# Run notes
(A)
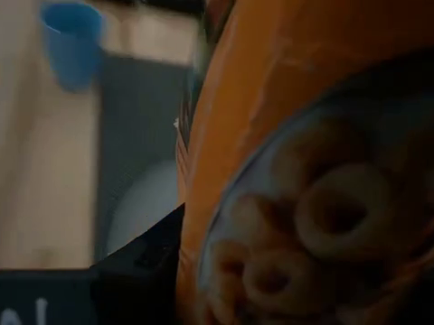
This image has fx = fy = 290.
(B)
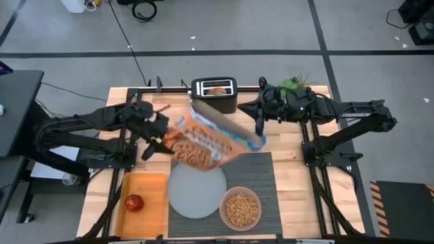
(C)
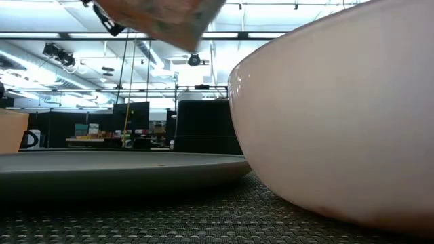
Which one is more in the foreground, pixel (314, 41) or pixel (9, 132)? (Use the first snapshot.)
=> pixel (314, 41)
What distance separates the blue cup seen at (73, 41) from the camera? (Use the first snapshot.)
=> around 0.357 metres
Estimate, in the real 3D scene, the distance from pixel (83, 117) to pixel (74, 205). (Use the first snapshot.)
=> around 0.135 metres
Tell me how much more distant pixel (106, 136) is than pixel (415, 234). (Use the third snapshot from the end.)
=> around 0.360 metres
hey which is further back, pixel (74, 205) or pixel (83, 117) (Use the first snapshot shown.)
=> pixel (83, 117)
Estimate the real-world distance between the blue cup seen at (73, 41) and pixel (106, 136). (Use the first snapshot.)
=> around 0.126 metres
